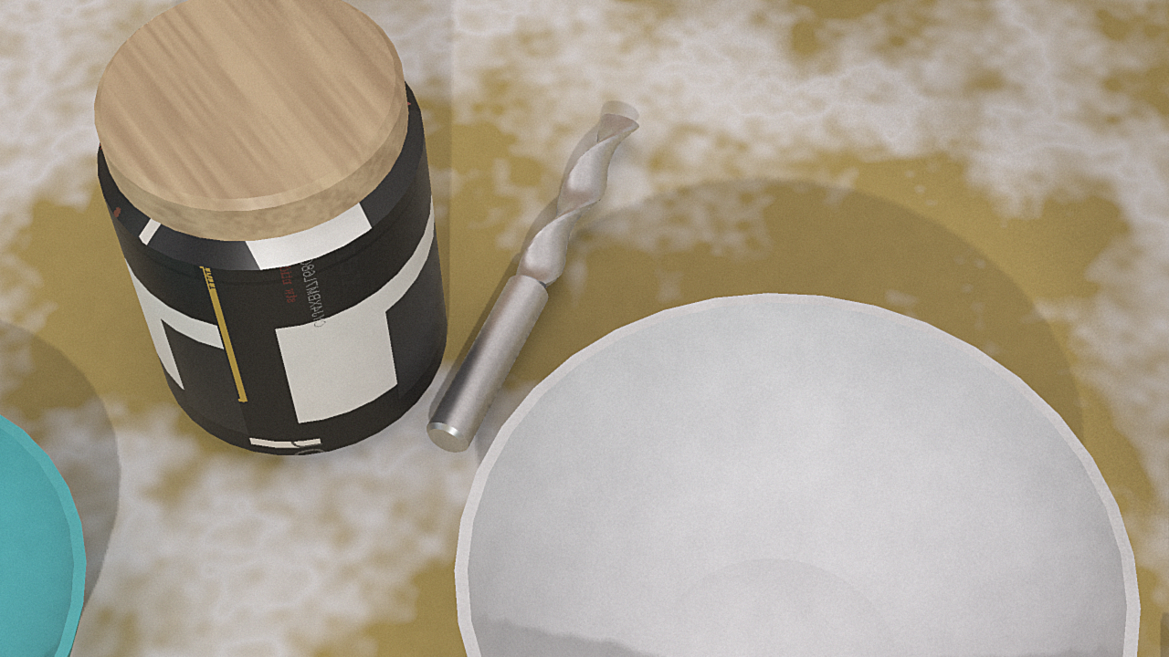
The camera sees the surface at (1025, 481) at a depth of 456 millimeters.
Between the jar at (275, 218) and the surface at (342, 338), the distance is 49 millimeters.
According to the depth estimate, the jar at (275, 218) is 428 millimeters from the camera.
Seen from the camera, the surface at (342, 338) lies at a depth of 467 millimeters.
